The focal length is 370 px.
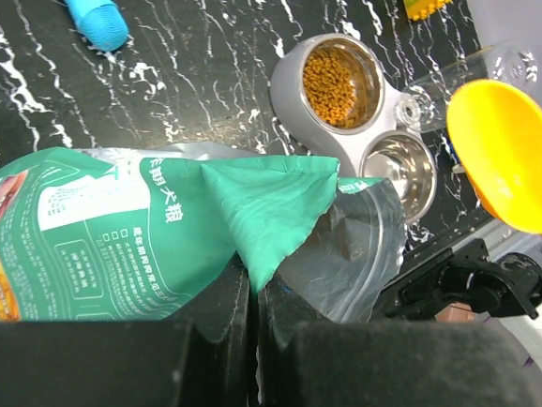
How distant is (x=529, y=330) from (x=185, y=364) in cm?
58.9

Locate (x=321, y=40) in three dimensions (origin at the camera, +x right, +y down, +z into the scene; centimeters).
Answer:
(6.5, -21.1, 48.2)

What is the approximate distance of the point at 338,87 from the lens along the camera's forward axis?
1.714 feet

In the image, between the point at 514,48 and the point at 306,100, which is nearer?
the point at 514,48

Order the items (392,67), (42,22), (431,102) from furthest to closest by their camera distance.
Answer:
(392,67)
(431,102)
(42,22)

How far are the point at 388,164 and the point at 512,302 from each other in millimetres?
247

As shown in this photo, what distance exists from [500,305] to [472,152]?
1.139ft

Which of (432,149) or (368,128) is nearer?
(368,128)

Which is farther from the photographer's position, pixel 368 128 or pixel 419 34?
pixel 419 34

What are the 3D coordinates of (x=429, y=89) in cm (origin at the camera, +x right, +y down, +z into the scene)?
(19.7, -14.1, 46.2)

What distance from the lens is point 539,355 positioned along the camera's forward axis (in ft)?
1.61

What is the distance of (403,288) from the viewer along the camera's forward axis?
587 mm

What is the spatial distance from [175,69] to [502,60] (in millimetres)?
359

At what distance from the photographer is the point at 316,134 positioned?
49.4 cm

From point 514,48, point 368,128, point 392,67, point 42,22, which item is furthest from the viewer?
point 392,67

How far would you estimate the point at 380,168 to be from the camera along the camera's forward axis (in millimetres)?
557

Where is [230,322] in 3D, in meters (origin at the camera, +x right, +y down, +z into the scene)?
(-0.008, 0.024, 0.075)

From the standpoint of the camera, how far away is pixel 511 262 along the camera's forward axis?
516 mm

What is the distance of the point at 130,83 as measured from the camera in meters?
0.44

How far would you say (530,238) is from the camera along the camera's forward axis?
27.96 inches

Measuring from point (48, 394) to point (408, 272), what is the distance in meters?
0.62

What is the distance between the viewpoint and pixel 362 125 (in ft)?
1.68

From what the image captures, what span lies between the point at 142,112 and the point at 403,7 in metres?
0.45
